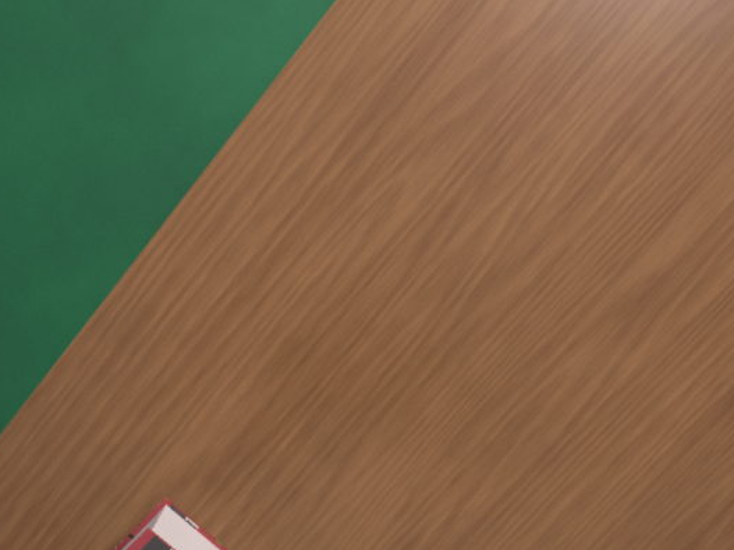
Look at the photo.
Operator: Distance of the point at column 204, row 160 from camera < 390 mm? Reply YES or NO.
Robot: YES
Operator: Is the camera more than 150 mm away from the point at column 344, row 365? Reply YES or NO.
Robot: YES
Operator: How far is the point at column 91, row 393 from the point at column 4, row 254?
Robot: approximately 55 mm
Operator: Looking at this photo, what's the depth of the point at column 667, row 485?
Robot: approximately 220 mm
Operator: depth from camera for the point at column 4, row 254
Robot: approximately 199 mm
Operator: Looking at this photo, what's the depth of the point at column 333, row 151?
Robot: approximately 199 mm
